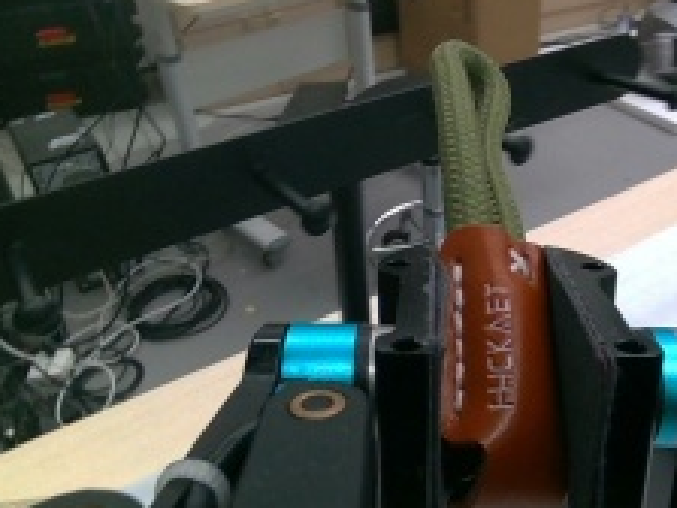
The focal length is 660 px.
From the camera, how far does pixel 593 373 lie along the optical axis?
74 millimetres

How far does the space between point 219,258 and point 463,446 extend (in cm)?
168.7

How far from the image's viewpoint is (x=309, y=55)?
76.31 inches

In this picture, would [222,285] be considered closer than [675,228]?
No

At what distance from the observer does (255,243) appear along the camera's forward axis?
168.0 centimetres

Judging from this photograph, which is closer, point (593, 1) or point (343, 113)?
point (343, 113)

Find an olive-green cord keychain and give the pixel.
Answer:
(482, 349)

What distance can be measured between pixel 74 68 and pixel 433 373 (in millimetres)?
2727

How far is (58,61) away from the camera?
2506 mm

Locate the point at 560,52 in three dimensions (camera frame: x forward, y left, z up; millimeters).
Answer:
(228, -80, 72)

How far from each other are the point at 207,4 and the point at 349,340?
1265mm

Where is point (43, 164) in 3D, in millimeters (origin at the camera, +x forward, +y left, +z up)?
(1510, 624, 190)

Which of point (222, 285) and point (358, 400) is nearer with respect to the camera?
point (358, 400)

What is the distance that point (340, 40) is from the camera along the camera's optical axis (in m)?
1.98

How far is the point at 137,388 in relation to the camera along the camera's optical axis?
1.38 meters

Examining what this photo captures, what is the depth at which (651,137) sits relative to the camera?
206.7 cm

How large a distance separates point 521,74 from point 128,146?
7.384 feet

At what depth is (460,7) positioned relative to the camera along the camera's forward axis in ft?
7.31
